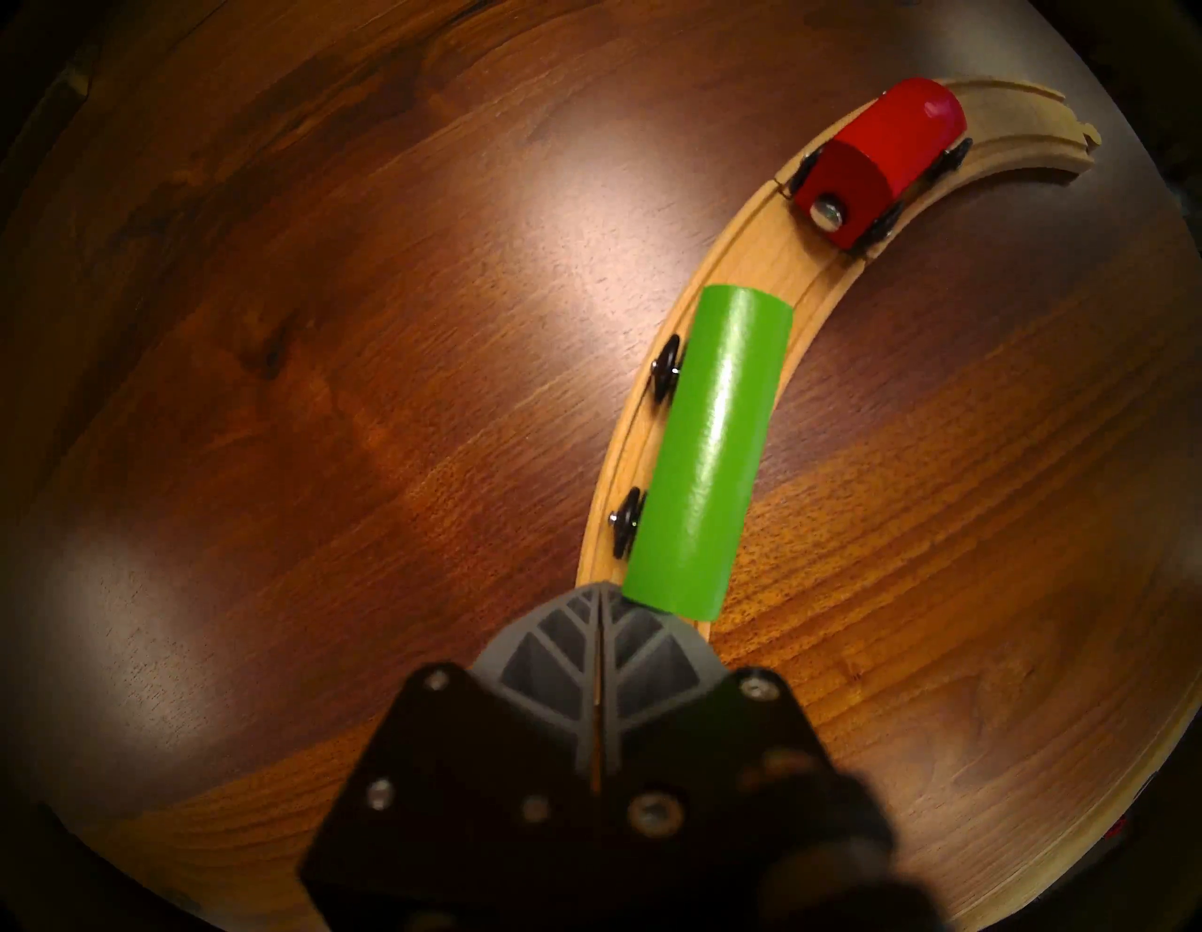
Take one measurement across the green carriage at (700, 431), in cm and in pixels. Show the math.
Physical size ≈ 7.6 cm
Endpoints: (654, 607), (739, 287)
Size in pixels = √((739 - 654)² + (607 - 287)²) = 331 px
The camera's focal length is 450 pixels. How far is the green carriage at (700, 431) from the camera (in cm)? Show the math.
Depth = focal length × physical size / size in pixels = 450 × 7.6 / 331 = 10.3 cm
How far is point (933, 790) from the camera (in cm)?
13.4
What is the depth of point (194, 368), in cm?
15.0
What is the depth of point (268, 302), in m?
0.149
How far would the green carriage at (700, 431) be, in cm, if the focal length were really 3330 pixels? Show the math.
Depth = focal length × physical size / size in pixels = 3330 × 7.6 / 331 = 76.5 cm
